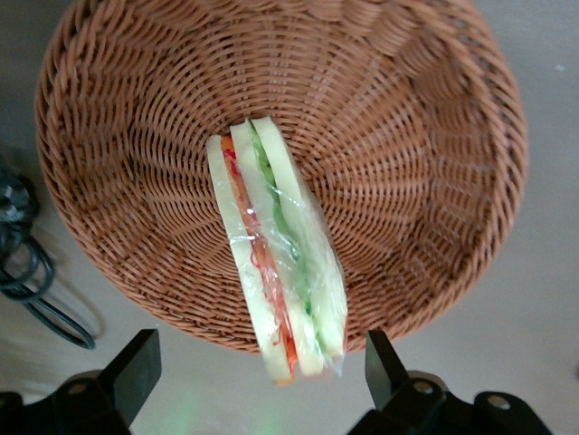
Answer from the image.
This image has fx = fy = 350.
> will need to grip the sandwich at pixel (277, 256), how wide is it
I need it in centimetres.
about 5.7 cm
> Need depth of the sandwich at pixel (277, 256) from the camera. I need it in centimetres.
about 19.7 cm
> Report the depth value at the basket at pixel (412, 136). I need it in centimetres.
about 22.4 cm
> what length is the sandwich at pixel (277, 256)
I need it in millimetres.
about 151 mm
